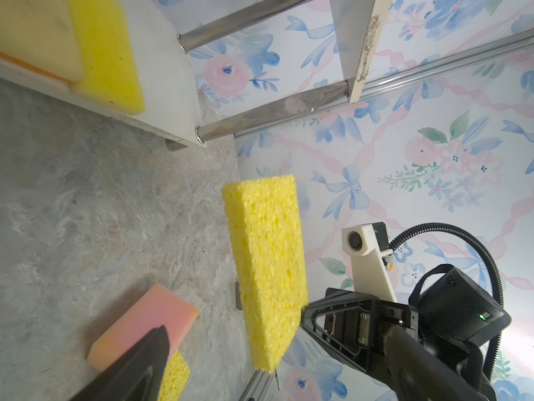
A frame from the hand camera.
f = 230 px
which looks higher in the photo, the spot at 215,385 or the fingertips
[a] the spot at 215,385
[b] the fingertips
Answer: b
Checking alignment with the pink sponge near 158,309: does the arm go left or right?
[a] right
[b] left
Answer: b
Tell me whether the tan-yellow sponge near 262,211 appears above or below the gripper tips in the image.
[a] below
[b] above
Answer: b
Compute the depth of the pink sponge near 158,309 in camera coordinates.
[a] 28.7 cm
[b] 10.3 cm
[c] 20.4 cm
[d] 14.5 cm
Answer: a
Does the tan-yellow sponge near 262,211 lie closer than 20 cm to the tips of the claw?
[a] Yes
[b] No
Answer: a
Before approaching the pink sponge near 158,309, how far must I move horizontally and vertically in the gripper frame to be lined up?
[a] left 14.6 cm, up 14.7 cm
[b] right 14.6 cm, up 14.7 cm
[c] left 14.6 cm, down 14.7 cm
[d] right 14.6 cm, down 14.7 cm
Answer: c
